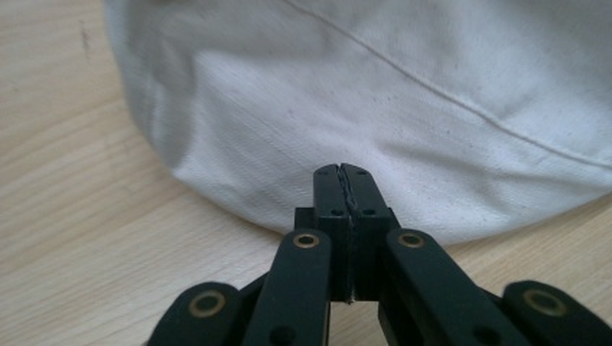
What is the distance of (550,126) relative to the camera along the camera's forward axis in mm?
144

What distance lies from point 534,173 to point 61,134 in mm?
236

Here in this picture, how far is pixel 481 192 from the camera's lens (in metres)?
0.135

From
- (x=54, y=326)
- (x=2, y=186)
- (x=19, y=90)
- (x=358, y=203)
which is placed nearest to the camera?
(x=358, y=203)

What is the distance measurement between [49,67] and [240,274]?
0.586ft

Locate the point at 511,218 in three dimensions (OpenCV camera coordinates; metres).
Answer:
(0.089, 0.020, 0.135)

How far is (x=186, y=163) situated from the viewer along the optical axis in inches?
5.98

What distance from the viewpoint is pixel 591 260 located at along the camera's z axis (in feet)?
0.424

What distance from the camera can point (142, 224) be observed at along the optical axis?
14.3 centimetres

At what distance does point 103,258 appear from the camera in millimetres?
136

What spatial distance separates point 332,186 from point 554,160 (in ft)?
0.366

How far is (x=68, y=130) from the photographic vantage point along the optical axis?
0.553 feet

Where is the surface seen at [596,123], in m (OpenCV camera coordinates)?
(0.135, -0.023, 0.145)

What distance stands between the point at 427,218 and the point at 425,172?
0.024 meters

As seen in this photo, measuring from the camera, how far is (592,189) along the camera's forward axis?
0.135 meters

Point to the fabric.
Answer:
[403,92]

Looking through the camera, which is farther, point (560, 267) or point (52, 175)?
point (52, 175)

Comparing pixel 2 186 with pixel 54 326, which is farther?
pixel 2 186
